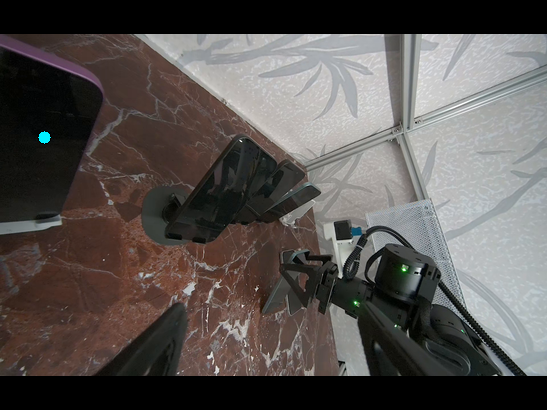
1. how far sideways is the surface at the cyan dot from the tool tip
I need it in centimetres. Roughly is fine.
Best guess: 14 cm to the left.
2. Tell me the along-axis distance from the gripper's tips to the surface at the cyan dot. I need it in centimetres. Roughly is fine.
About 6 cm.
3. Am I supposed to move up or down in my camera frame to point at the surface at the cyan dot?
Move up in the image.
